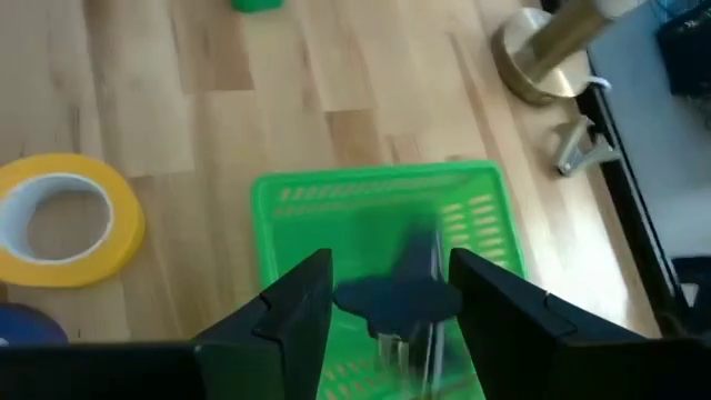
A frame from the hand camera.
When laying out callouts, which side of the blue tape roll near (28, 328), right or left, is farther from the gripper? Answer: left
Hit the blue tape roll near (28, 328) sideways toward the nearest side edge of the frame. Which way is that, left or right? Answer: left
